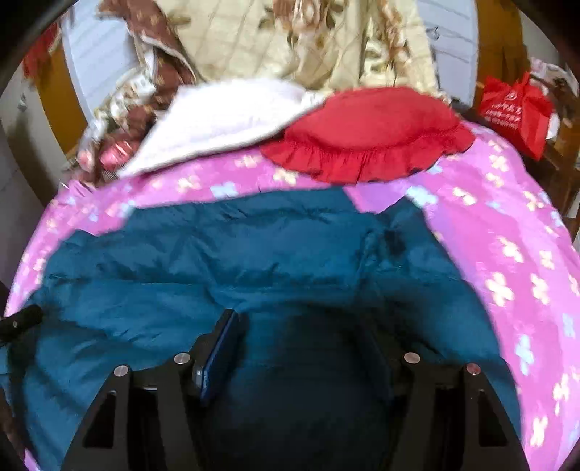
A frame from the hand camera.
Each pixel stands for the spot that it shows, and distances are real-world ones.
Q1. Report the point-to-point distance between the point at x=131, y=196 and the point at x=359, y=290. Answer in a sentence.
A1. I'd say 0.430 m.

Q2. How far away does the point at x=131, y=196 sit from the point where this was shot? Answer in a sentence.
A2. The point at x=131, y=196 sits about 0.338 m away.

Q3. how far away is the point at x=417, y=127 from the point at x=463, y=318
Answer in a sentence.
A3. I'd say 0.313 m.

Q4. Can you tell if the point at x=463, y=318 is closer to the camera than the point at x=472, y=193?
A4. Yes

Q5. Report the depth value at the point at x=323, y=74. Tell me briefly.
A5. Roughly 0.494 m from the viewpoint.

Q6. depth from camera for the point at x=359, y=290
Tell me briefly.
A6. About 0.137 m.

